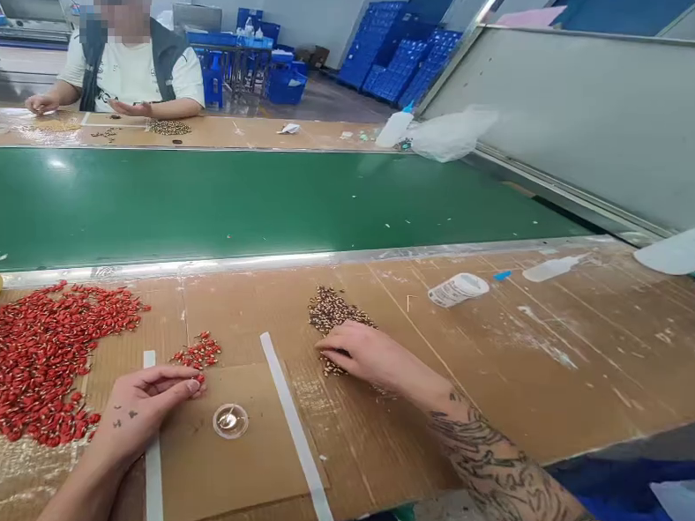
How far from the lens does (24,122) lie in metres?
0.544

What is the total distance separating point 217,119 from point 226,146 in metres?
0.313

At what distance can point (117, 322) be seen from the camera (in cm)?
32.1

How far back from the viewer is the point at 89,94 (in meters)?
0.739

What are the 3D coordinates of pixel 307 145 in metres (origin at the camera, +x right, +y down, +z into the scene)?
(-0.134, -0.556, 1.007)

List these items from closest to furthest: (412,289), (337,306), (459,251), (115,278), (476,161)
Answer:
1. (115,278)
2. (337,306)
3. (412,289)
4. (459,251)
5. (476,161)

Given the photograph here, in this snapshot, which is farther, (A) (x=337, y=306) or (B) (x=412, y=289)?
(B) (x=412, y=289)

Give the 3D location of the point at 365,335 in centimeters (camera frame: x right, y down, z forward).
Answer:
(1.7, 12.3, 39.4)

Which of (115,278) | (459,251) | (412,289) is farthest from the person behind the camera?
(459,251)

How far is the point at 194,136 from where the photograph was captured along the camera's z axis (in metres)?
0.814

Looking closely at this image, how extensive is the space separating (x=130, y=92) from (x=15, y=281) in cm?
109.5

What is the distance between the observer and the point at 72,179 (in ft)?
2.433

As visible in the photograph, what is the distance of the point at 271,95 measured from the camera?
3.244m

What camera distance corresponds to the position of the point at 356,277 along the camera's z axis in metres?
0.591

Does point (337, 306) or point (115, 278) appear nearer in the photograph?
point (115, 278)

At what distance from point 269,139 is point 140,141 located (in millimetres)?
463

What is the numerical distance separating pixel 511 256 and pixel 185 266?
29.93 inches

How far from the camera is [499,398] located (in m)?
0.534

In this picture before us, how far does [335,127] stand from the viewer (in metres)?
1.211

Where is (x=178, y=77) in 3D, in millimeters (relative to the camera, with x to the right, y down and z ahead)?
(-596, -926, 836)

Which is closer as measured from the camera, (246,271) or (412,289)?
(246,271)

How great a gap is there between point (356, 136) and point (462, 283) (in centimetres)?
94.3

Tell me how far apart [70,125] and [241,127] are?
62.0 centimetres
